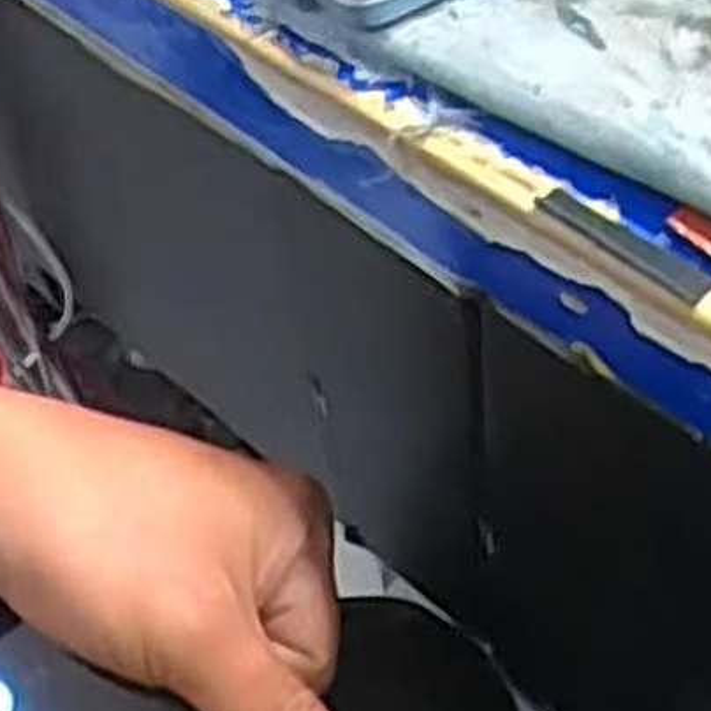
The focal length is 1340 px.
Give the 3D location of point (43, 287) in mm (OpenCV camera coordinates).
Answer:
(-133, -29, 577)

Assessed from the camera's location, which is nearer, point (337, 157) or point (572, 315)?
point (572, 315)

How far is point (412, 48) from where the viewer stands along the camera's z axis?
0.294 meters

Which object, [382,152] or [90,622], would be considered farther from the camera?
[90,622]

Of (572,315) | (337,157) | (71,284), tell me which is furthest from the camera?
(71,284)

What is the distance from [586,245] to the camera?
263 mm

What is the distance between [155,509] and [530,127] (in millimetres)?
130

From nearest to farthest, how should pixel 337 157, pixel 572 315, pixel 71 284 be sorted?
pixel 572 315 < pixel 337 157 < pixel 71 284

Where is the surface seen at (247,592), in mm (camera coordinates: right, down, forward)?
(-26, 58, 335)

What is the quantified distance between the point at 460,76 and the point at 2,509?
0.148m

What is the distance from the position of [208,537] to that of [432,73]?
124mm

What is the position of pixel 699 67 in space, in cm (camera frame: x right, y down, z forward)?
(7.2, -6.0, 27.6)

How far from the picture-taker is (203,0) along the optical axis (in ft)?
1.084

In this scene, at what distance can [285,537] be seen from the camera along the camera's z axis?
347 millimetres

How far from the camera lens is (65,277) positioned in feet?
1.886

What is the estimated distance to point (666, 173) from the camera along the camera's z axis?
0.257 metres

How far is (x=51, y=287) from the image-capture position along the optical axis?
578mm

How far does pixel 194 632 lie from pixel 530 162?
13.4 centimetres

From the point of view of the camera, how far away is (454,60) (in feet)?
0.952

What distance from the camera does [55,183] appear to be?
53.8 cm

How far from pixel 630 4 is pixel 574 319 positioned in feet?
0.243

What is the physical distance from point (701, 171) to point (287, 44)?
0.110 metres
